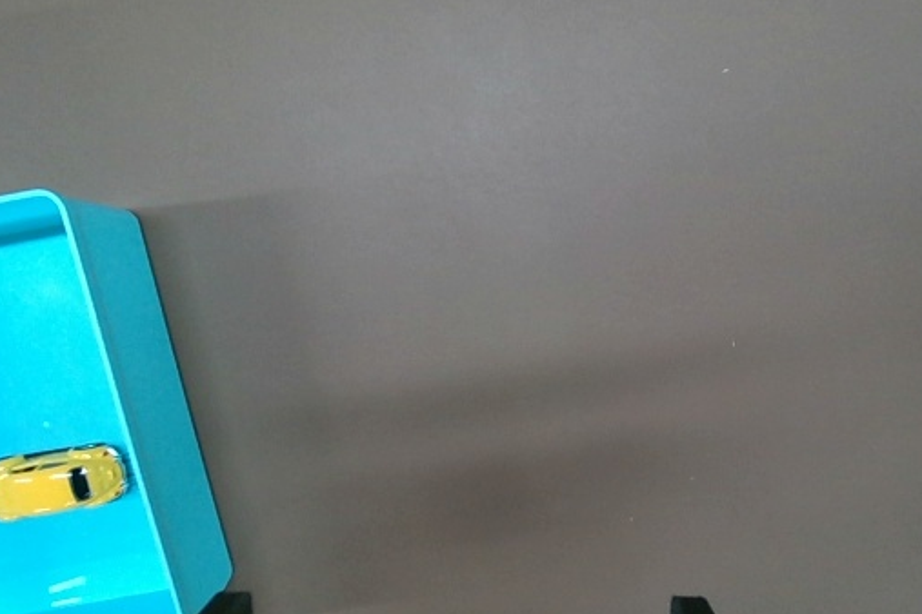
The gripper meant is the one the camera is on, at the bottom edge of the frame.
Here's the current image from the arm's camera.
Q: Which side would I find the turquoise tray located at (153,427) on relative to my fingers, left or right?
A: Left.
